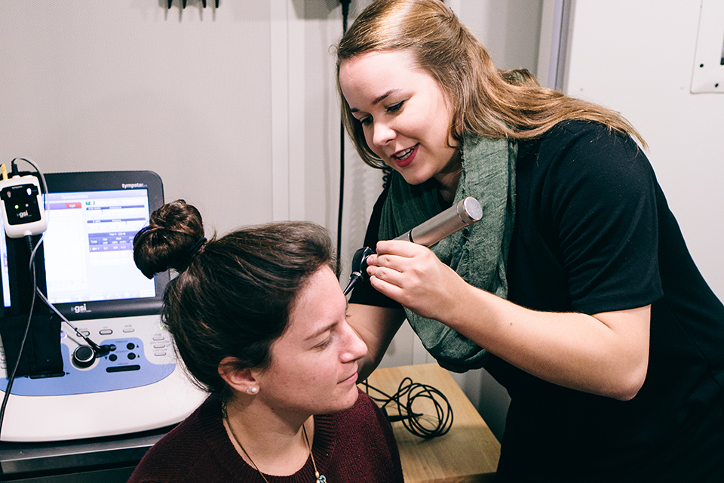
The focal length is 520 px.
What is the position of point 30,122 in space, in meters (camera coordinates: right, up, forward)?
(-0.91, 0.32, 1.41)

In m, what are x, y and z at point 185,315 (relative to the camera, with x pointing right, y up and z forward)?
(-0.27, -0.11, 0.80)

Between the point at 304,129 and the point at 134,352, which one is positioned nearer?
the point at 134,352

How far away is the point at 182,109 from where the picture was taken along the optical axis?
1481 mm

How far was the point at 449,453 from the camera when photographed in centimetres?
129

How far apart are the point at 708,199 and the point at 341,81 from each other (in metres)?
1.06

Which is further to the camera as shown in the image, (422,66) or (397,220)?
(397,220)

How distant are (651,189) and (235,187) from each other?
1137mm

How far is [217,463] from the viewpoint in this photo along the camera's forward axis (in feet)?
2.69

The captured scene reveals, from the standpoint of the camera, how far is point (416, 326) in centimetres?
106

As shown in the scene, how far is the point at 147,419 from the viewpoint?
991mm

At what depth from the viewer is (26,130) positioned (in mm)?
1414

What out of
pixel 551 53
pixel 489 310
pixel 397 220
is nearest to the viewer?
pixel 489 310

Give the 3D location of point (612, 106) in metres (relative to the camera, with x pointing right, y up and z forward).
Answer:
(0.61, 0.33, 1.26)

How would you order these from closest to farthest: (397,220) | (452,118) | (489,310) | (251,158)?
(489,310)
(452,118)
(397,220)
(251,158)

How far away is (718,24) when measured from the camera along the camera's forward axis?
122 cm

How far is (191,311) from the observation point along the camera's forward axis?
0.79m

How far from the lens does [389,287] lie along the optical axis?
76 centimetres

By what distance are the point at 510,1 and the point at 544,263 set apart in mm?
951

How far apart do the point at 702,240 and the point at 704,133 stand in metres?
0.28

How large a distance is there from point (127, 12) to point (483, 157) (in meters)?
1.09

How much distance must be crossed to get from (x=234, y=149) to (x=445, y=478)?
106 cm

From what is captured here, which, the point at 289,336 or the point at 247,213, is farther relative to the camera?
the point at 247,213
